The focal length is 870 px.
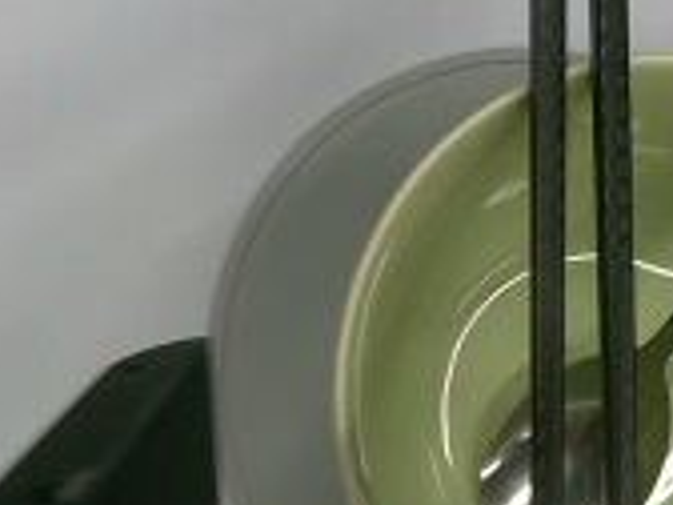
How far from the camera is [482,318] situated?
7.64 inches

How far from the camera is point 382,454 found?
0.158 metres

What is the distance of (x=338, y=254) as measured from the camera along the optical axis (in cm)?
21.1

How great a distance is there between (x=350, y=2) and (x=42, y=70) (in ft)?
0.250

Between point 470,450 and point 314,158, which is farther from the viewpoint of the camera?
point 314,158

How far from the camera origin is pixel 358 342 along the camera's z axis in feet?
0.470

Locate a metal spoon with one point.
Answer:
(586, 458)

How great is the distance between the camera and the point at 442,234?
0.167 m

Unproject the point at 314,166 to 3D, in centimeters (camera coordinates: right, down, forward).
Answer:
(-0.5, -2.0, 21.6)

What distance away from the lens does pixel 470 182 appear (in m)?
0.161

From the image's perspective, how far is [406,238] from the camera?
0.154 meters

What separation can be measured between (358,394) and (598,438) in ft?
0.195

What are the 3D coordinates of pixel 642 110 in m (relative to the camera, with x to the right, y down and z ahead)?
(0.058, -0.027, 0.161)

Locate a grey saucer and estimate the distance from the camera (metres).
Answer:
(274,358), 0.206 metres

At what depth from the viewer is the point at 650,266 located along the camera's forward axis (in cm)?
19.4

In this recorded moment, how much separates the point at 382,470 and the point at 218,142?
0.322 ft

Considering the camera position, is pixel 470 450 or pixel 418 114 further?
pixel 418 114

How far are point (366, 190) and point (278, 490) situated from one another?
0.244 feet

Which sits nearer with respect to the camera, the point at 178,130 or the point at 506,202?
the point at 506,202
